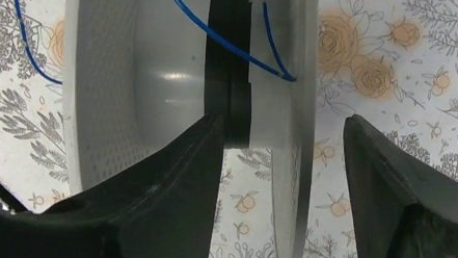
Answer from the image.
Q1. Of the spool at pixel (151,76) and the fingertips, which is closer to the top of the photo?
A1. The spool at pixel (151,76).

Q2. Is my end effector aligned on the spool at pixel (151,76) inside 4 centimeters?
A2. No.

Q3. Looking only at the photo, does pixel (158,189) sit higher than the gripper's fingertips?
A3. No.

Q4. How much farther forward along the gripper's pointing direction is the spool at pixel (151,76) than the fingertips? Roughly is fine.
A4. Roughly 3 centimeters.

